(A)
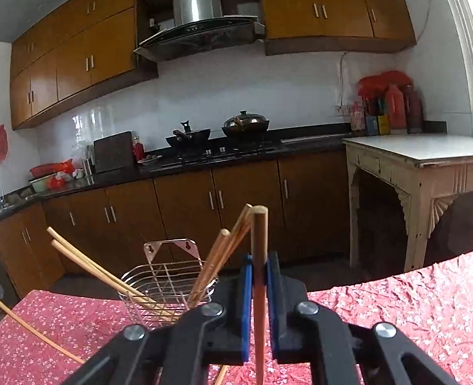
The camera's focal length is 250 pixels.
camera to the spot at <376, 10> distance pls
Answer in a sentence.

The spot at <376, 10> sits about 4.1 ft away.

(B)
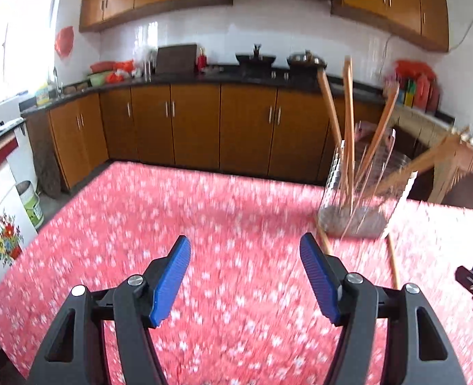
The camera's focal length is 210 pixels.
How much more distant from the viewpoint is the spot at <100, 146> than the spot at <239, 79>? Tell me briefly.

Just about 1.3 ft.

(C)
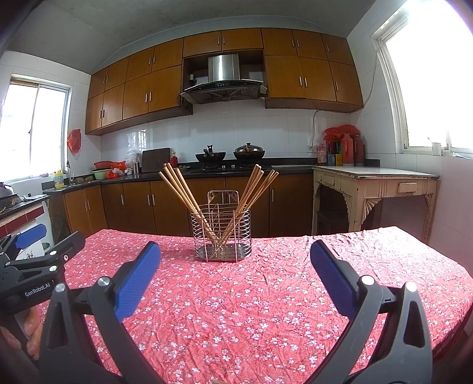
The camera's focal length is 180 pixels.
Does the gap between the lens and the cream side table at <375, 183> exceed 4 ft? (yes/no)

No.

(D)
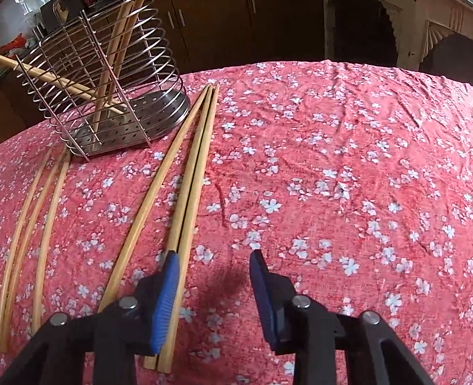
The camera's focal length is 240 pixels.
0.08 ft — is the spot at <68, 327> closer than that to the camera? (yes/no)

No.

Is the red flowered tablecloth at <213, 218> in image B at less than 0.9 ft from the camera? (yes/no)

No.

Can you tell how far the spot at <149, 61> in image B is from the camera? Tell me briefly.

Around 5.5 ft.

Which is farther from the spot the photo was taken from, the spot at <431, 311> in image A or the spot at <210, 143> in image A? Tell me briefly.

Farther: the spot at <210, 143> in image A

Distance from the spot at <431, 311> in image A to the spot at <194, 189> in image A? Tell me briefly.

Around 4.4 ft.

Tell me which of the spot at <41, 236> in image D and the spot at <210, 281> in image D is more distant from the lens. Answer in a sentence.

The spot at <41, 236> in image D is the more distant one.

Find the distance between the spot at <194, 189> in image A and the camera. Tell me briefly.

About 4.9 ft from the camera.

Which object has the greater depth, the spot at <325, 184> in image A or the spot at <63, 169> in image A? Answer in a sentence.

The spot at <63, 169> in image A lies farther out.

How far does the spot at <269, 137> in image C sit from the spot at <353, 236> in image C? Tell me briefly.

Roughly 5.7 ft.

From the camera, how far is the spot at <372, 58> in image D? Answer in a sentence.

The spot at <372, 58> in image D sits about 2.5 ft away.

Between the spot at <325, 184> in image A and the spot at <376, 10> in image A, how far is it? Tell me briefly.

4.4 ft or so.

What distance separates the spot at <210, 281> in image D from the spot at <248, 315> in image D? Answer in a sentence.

It's about 0.1 ft.

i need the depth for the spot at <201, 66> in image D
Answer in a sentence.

It's about 4.1 ft away.

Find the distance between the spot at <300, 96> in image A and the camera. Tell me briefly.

Close to 6.0 ft.

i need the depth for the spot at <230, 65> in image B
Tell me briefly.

Roughly 5.5 ft from the viewpoint.

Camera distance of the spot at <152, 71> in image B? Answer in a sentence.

That's 5.7 ft.

